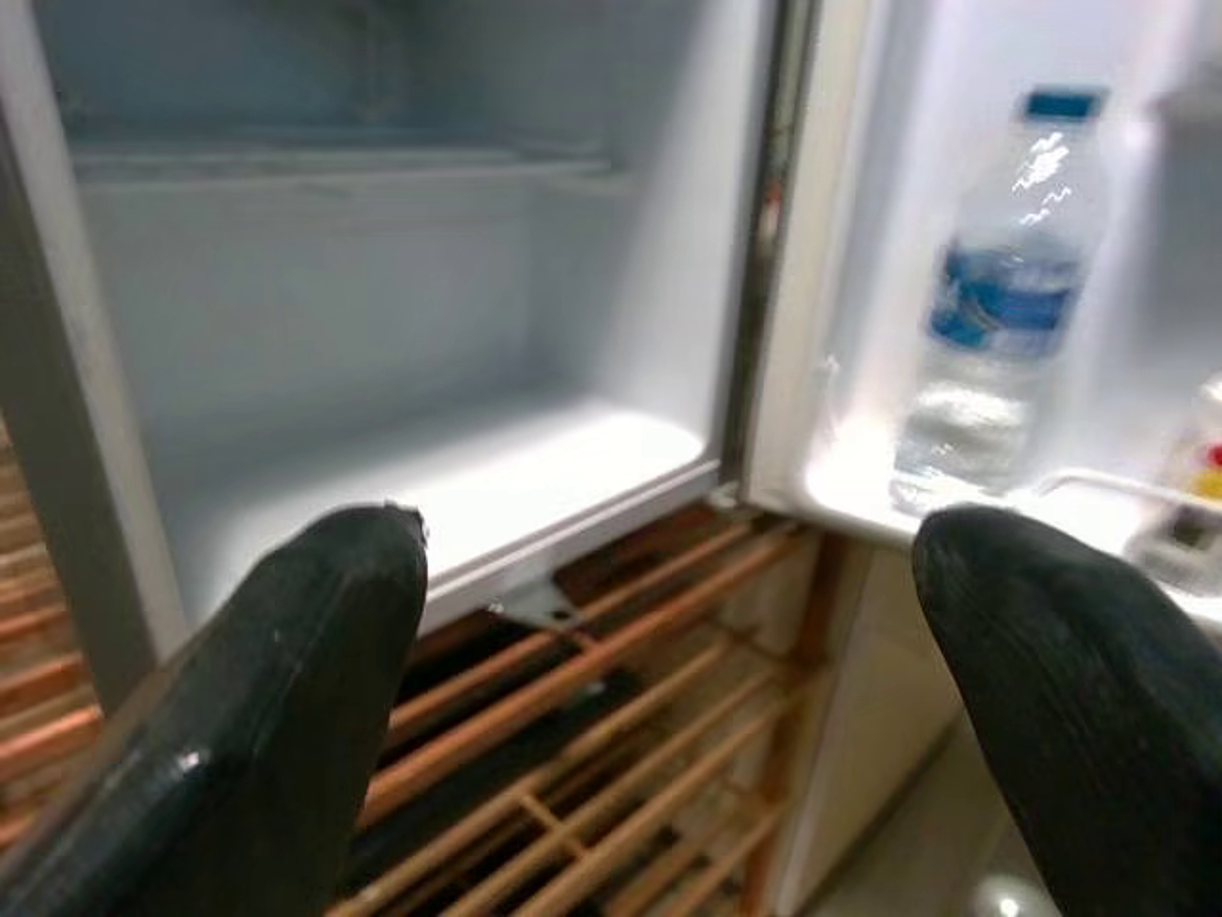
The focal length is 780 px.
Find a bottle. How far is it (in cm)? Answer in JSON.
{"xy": [1016, 258], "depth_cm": 35.5}
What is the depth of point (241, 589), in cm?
7.1
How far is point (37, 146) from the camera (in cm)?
21.7
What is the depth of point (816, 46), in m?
0.410
